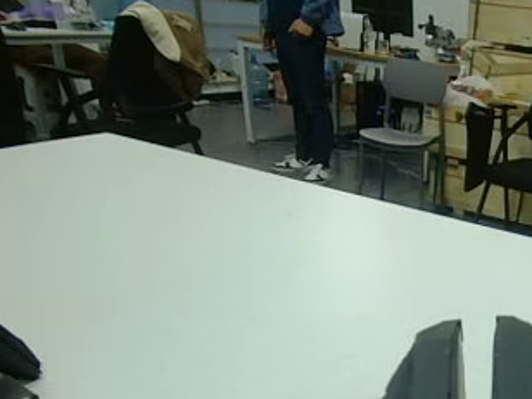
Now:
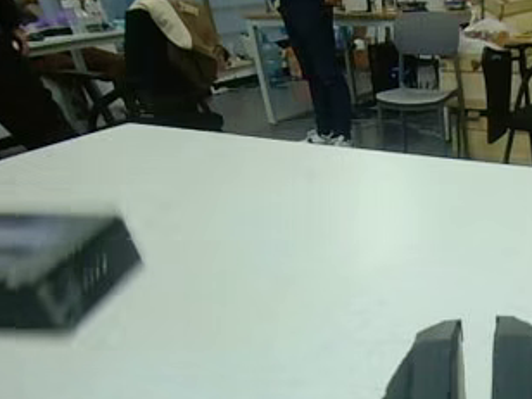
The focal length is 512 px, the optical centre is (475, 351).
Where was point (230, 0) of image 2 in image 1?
[223, 18]
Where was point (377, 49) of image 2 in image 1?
[365, 86]
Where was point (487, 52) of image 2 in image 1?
[472, 107]
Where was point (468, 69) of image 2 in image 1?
[452, 120]
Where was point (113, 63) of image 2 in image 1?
[94, 61]
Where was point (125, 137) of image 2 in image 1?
[103, 147]
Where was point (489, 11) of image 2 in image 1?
[477, 68]
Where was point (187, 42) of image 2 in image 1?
[175, 55]
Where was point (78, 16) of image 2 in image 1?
[65, 12]
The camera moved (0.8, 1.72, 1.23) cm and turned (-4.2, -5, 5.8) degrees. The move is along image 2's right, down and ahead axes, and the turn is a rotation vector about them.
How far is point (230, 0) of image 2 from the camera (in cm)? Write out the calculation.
In image 1: (223, 18)
Lens distortion: small
Without the rotation = (223, 18) rotated by (4.2, 5, -5.8) degrees = (232, 3)
Shift in y = 3 - 0 = 3 px, too small to triangulate
Estimated depth ≈ 428.8 cm
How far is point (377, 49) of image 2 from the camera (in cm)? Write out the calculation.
In image 1: (365, 86)
Lens distortion: small
Without the rotation = (365, 86) rotated by (4.2, 5, -5.8) degrees = (379, 52)
Shift in y = 52 - 49 = 3 px, too small to triangulate
Estimated depth ≈ 309.0 cm
